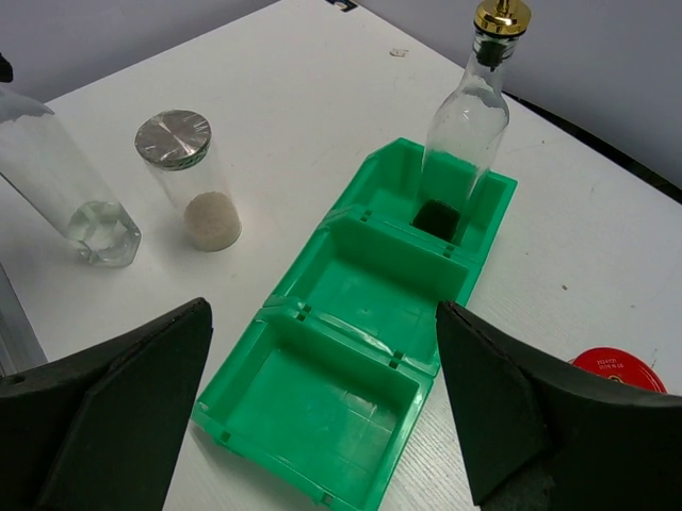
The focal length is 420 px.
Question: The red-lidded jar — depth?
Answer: Maybe 0.288 metres.

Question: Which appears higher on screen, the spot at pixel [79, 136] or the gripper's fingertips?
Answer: In the photo, the spot at pixel [79, 136] appears higher than the gripper's fingertips.

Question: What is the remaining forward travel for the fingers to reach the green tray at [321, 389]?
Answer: 0.081 metres.

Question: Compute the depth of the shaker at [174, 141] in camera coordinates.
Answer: The shaker at [174, 141] sits about 0.378 metres away.

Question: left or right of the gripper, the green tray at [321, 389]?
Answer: From what I can see, left.

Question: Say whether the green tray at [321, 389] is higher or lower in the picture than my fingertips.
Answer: The green tray at [321, 389] is lower in the picture.

